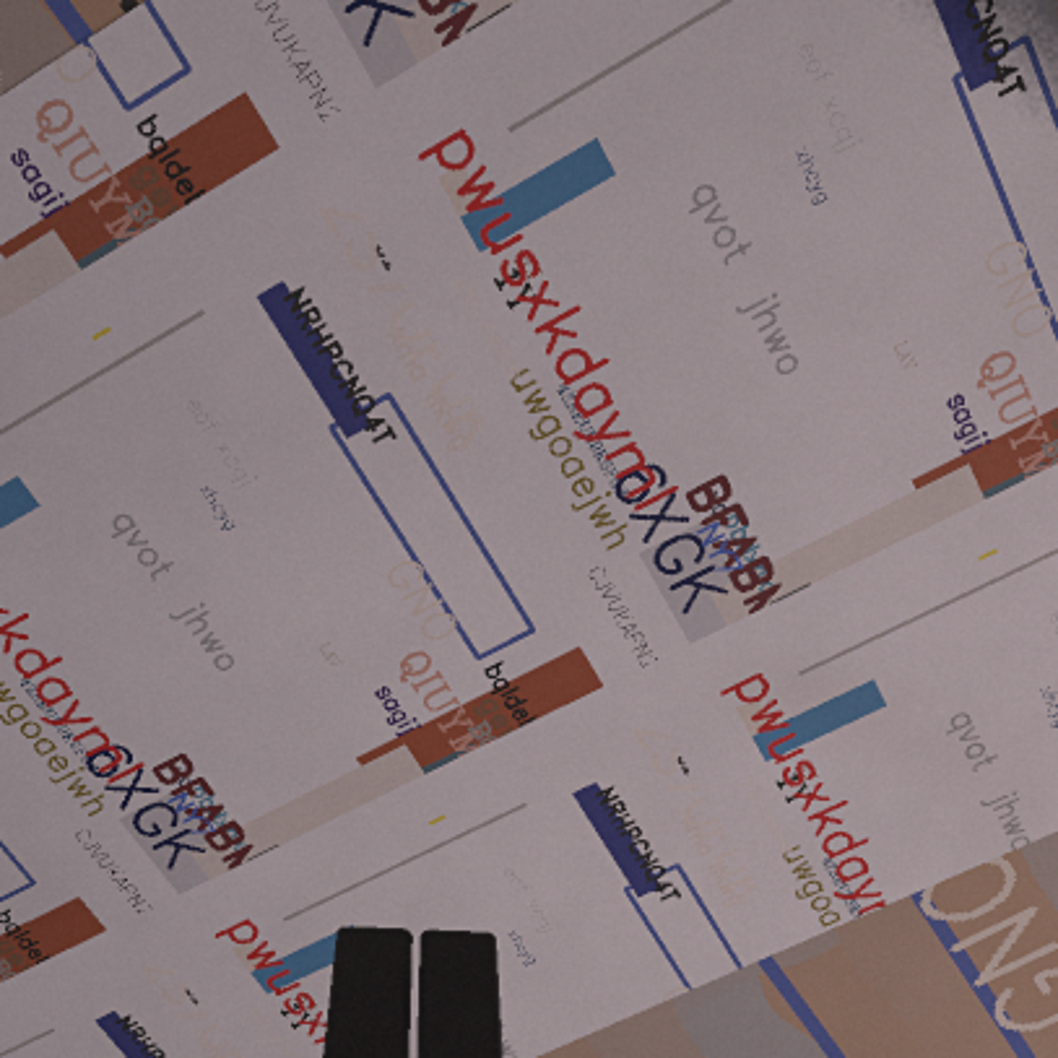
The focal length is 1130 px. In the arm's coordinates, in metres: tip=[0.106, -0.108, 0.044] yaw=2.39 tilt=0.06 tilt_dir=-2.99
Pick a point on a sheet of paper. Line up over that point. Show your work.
Sheet of paper: pixel (477, 438)
Going straight down, the gripper lands at: (408, 578)
Error right in the picture: about 0.011 m
Error up in the picture: about 0.027 m
Picture right, in the arm's axes = (cos(yaw), sin(yaw)) = (cos(2.39), sin(2.39)) = (-0.731, 0.683)
Picture up, in the arm's axes = (-sin(yaw), cos(yaw)) = (-0.683, -0.731)
Move = error right * picture right + error up * picture up = 0.011 * (-0.731, 0.683) + 0.027 * (-0.683, -0.731) = (-0.026, -0.012) m
Target = tip + move = (0.106, -0.108) + (-0.026, -0.012) = (0.080, -0.120) m
Length of the move = sqrt((-0.026)^2 + (-0.012)^2) = 0.029 m
Lined up before the move (within 0.02 m)? 0.029 >= 0.02, so no
